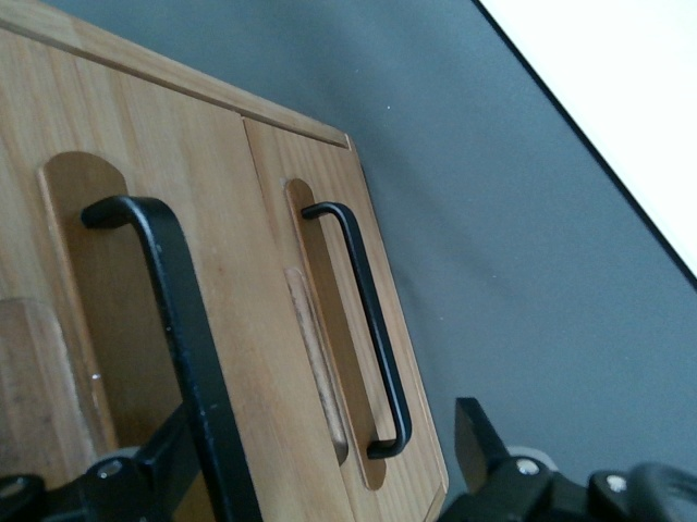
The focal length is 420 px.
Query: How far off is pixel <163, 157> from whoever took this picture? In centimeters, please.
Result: About 18.5 cm.
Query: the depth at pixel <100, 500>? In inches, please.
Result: It's 3.4 in away.
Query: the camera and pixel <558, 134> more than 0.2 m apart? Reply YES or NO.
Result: YES
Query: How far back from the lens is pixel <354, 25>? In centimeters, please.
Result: 38.5 cm or so.
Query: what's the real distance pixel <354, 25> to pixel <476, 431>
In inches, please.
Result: roughly 14.9 in
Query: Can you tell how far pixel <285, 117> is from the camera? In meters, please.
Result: Looks like 0.299 m.
